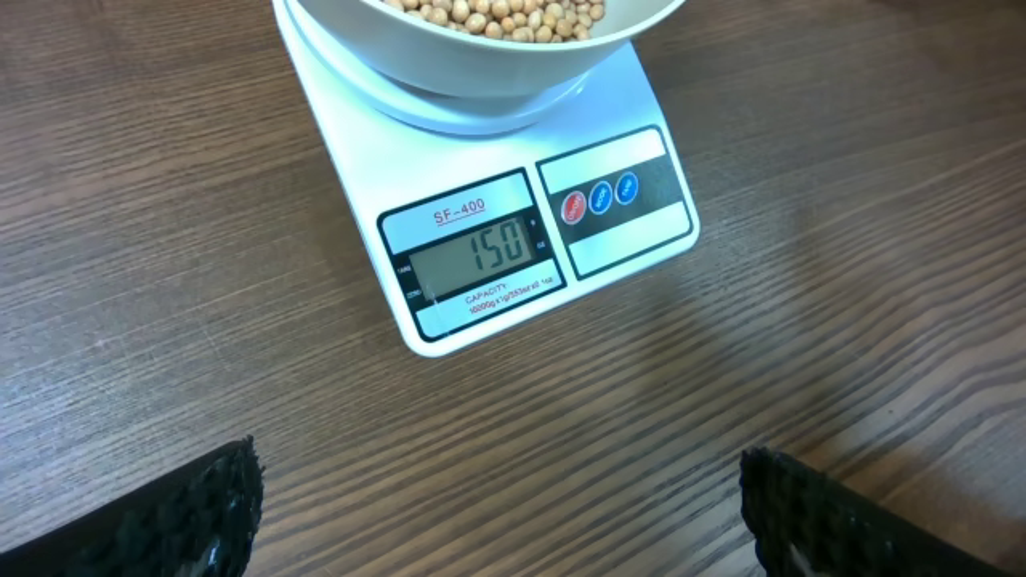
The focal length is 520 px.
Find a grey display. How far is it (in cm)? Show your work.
Position in the image: (483, 254)
Opposite edges: (418, 278), (528, 237)
Size in the image = sqrt((528 - 418)^2 + (278 - 237)^2) = 117 px
Physical size: about 5.0 cm
Depth = focal length * physical size / size in the image = 520 * 5.0 / 117 = 22.2 cm
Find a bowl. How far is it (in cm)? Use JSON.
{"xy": [451, 63], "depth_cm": 15.3}
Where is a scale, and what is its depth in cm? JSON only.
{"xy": [521, 201], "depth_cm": 22.4}
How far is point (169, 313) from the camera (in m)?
0.20
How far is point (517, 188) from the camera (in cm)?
22.4
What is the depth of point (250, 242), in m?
0.21
